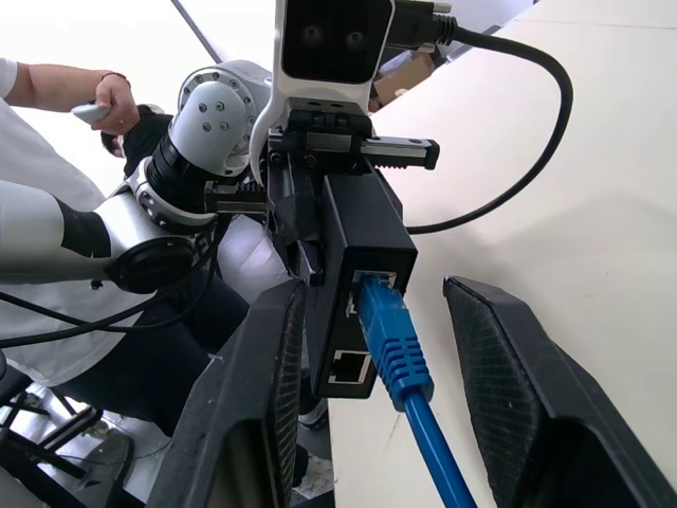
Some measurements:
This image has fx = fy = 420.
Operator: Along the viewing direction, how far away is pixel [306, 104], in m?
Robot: 0.166 meters
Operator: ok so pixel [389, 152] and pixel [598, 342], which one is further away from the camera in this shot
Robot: pixel [598, 342]
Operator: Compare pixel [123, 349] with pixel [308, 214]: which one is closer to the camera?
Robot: pixel [308, 214]
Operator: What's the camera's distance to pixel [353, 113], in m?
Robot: 0.167 meters
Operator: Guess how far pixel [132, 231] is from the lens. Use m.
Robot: 0.299 meters
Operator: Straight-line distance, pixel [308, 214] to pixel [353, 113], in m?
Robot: 0.057 meters
